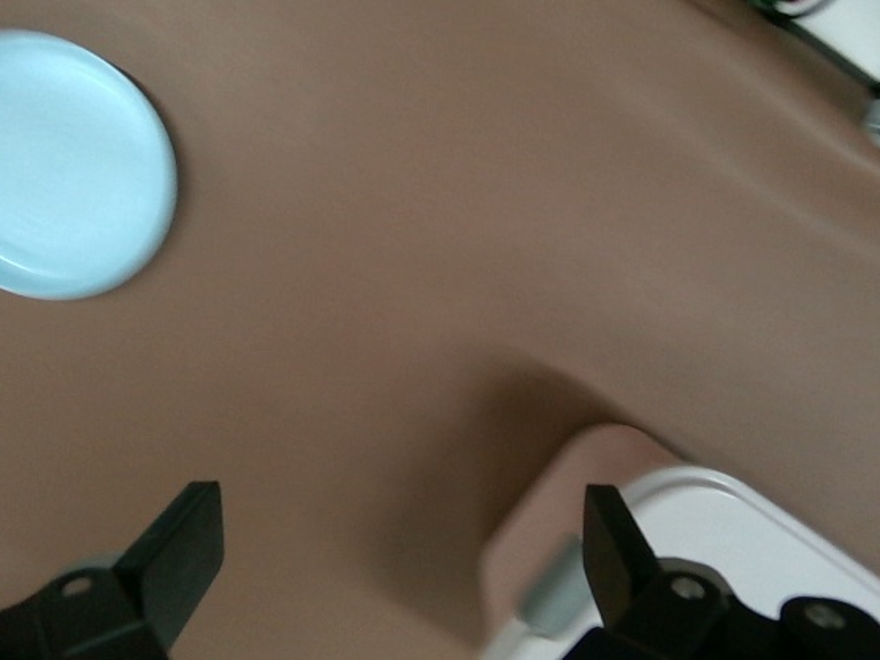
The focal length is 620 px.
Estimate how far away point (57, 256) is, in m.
0.46
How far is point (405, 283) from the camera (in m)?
0.50
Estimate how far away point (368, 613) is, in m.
0.55
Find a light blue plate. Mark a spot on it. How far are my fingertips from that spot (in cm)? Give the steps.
Where the fingertips would meet: at (402, 518), depth ≈ 16.4 cm
Light blue plate: at (53, 161), depth ≈ 44.8 cm
Forward = object depth - fingertip depth = 44.8 - 16.4 = 28.4 cm
Right of the fingertips ≈ -27.5 cm
Down from the fingertips ≈ -15.4 cm
Straight-line distance = √(forward² + right² + down²) = √(28.4² + (-27.5)² + (-15.4)²) = 42.4 cm
